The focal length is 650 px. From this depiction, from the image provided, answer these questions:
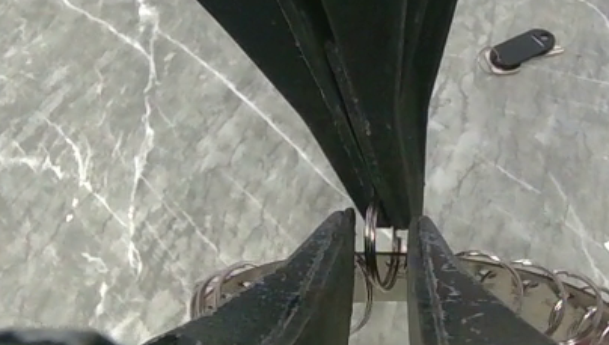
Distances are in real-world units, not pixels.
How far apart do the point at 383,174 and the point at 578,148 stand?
0.895 ft

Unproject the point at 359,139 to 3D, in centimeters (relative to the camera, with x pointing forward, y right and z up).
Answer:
(13.1, 1.1, 0.7)

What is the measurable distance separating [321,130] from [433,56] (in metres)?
0.03

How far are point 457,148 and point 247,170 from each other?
0.13 m

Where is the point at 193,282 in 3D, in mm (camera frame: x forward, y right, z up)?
(361, -57, -58)

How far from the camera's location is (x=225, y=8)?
0.11 m

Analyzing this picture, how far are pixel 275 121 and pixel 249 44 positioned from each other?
0.30 m

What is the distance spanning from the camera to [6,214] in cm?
40.8

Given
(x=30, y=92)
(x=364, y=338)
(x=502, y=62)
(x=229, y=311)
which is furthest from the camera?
(x=30, y=92)

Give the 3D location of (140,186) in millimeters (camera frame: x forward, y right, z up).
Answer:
(405, -94, -8)

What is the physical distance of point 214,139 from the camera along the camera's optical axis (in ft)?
1.37

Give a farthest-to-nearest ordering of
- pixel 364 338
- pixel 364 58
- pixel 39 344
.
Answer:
1. pixel 364 338
2. pixel 364 58
3. pixel 39 344

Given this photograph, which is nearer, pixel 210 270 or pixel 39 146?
pixel 210 270

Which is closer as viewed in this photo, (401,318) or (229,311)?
(229,311)

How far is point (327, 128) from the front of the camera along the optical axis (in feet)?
0.43

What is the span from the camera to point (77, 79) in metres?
0.47

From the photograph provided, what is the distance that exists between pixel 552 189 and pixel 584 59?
0.11m

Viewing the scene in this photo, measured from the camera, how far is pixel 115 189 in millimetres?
406

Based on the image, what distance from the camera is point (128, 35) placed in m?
0.49

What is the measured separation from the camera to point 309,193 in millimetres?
381

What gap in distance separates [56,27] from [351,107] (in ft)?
1.42

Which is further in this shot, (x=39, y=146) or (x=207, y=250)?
(x=39, y=146)

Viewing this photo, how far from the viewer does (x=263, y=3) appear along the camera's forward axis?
11.0cm
